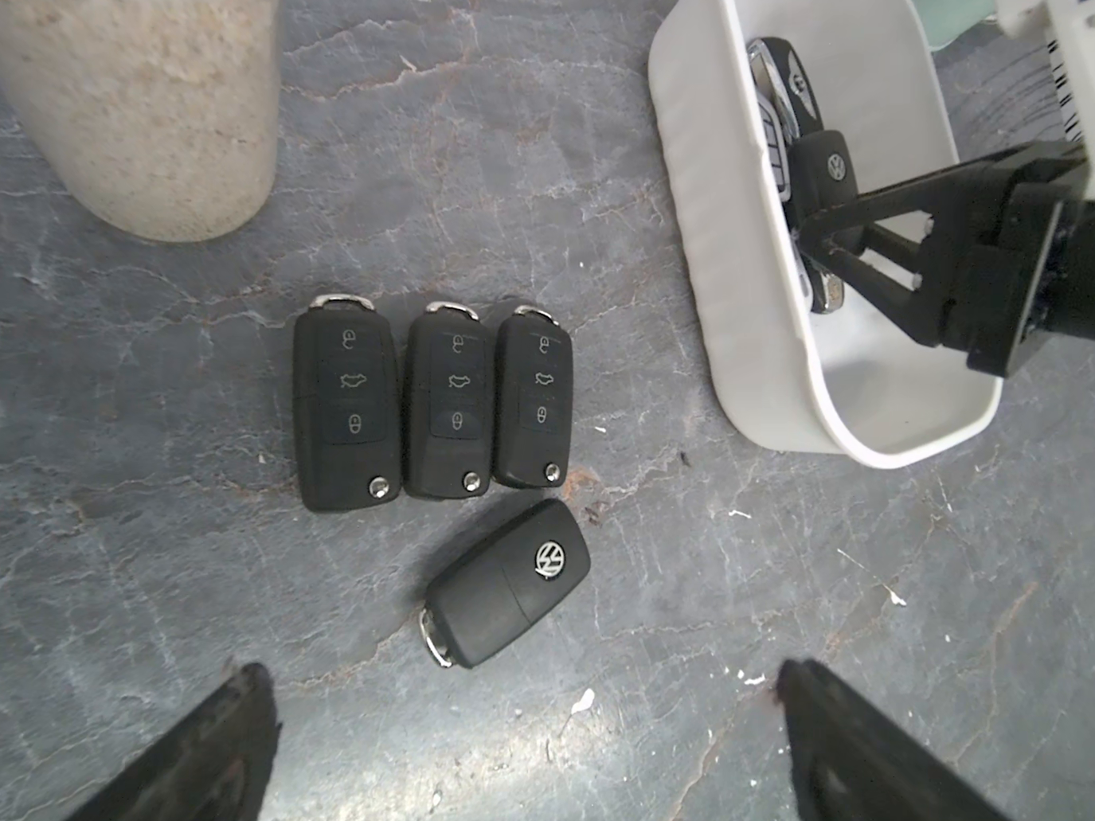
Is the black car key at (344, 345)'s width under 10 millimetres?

nope

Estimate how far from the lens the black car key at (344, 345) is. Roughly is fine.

roughly 179 millimetres

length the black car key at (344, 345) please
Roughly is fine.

roughly 70 millimetres

